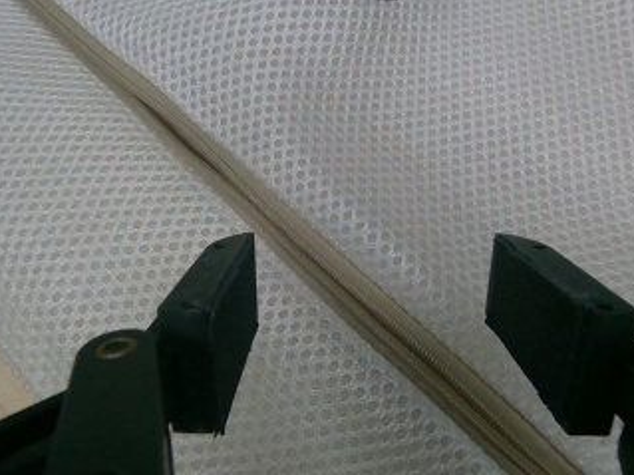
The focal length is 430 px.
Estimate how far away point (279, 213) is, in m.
0.146
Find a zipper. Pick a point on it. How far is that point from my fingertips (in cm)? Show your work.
Where the fingertips would meet: pixel (368, 269), depth ≈ 11.2 cm
Zipper: pixel (332, 287), depth ≈ 14.0 cm
Ahead = object depth − fingertip depth = 14.0 − 11.2 = 2.8 cm
Right of the fingertips ≈ -0.9 cm
Down from the fingertips ≈ 0.8 cm
Straight-line distance = √(ahead² + right² + down²) = √(2.8² + (-0.9)² + 0.8²) = 3.0 cm
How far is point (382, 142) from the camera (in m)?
0.157
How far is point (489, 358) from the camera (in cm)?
12.5
